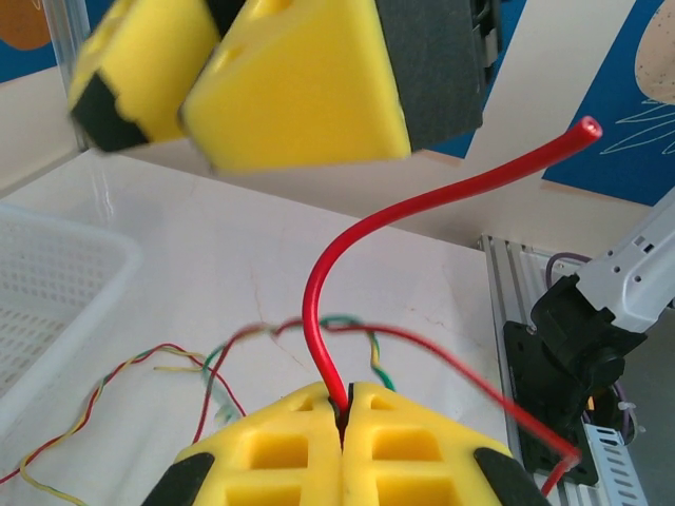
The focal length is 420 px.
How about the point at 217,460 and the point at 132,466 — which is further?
the point at 132,466

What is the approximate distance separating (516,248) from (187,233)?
53.4 centimetres

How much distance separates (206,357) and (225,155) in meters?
0.399

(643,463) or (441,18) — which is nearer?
(441,18)

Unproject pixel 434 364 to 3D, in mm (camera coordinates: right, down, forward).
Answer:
(111, 130, 482)

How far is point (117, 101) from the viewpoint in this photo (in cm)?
11.6

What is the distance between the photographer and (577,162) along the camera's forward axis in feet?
2.036

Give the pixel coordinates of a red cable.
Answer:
[311,307]

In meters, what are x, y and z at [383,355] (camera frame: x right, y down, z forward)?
(0.052, 0.119, 0.479)

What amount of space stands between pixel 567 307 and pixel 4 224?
0.550m

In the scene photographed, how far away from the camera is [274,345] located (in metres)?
0.462

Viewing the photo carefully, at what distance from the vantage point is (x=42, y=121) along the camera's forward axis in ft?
2.140

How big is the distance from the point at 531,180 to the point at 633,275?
0.337 metres

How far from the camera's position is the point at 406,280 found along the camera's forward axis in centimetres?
58.9

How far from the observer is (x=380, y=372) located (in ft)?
1.506

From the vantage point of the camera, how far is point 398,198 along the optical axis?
71.5 centimetres

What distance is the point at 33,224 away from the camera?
397 millimetres

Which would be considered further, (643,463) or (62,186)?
(62,186)
